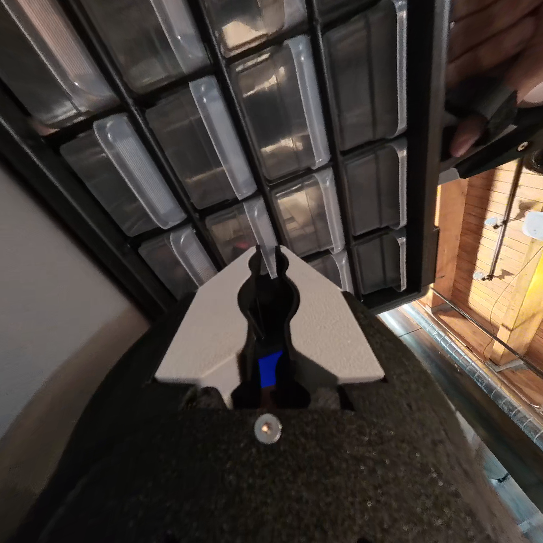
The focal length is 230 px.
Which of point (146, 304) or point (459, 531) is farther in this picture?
point (146, 304)

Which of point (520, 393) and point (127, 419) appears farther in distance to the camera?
point (520, 393)

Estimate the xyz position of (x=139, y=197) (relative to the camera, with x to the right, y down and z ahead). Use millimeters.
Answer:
(-67, -37, 116)

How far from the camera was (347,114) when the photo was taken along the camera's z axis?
0.123 meters

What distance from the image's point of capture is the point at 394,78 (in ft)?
0.375

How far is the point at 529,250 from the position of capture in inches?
88.39

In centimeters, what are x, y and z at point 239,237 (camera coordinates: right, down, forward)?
(-2.1, -2.2, 14.7)

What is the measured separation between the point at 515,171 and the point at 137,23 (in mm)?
3627

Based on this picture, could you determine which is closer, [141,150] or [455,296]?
[141,150]

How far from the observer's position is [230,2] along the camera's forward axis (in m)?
0.095

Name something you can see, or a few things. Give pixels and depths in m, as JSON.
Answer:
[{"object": "cabinet", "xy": [423, 176], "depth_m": 0.138}, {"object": "drawer", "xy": [235, 232], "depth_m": 0.145}]

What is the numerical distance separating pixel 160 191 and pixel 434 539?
149 millimetres

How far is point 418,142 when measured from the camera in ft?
0.426

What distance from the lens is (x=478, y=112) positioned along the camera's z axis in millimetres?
153

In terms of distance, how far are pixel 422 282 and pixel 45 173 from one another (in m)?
0.242

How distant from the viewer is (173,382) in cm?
6.3

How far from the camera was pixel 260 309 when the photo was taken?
184mm

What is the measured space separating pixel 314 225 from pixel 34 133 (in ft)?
0.486
